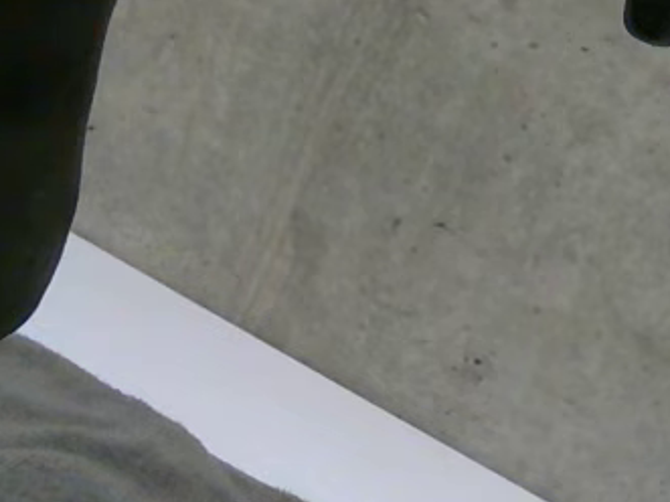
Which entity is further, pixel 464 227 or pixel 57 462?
pixel 464 227

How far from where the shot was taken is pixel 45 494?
15.94 inches

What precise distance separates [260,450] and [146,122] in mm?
335

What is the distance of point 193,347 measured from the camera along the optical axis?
0.675 metres

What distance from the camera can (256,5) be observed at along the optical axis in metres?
0.697

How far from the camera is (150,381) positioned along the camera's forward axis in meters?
0.608

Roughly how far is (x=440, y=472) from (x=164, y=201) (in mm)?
348

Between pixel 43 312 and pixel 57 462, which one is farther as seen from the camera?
pixel 43 312

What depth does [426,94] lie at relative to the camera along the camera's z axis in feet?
2.128

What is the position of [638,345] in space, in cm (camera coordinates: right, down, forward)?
(23.9, 7.5, 60.8)

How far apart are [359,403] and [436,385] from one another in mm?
68

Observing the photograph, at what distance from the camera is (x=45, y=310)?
64.8 centimetres

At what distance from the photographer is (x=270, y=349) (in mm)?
724

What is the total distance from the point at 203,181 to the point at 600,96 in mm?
356

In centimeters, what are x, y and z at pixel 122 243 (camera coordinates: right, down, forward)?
(-19.8, -0.7, 77.8)

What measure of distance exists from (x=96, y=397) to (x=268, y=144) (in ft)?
0.944

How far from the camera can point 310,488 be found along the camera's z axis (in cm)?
55.8

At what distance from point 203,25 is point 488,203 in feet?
0.983

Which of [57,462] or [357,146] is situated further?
[357,146]

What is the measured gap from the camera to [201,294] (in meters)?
0.752

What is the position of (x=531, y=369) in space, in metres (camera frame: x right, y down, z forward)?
(0.161, 0.097, 0.644)
